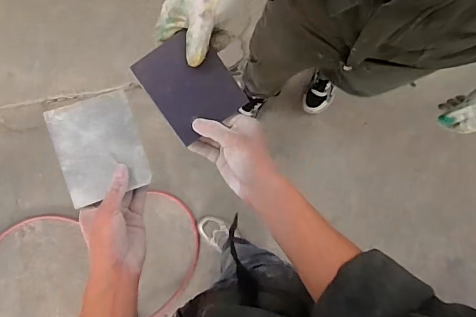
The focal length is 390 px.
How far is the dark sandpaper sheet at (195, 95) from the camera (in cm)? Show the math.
Edges: (164, 41), (222, 122)
True size ≈ 12.1 cm
Size in the image = √((222 − 164)² + (122 − 41)²) = 100 px
Depth = focal length × true size ÷ size in the image = 390 × 12.1 ÷ 100 = 47.2 cm
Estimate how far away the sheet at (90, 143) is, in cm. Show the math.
Edges: (68, 104), (101, 201)
True size ≈ 12.1 cm
Size in the image = √((101 − 68)² + (201 − 104)²) = 102 px
Depth = focal length × true size ÷ size in the image = 390 × 12.1 ÷ 102 = 46.3 cm
